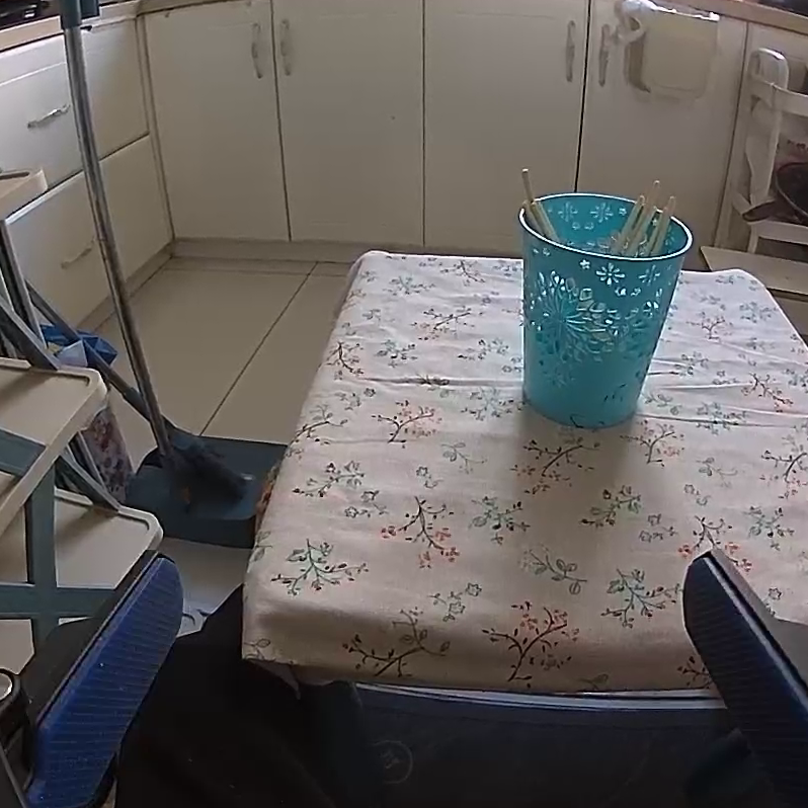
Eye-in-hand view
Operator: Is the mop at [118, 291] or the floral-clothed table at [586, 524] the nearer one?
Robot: The floral-clothed table.
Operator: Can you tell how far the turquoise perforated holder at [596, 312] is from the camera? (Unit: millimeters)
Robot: ~436 millimeters.
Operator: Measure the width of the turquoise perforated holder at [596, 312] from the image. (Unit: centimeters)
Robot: ~11.4 centimeters.
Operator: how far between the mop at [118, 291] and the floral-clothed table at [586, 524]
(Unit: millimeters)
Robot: ~578 millimeters.
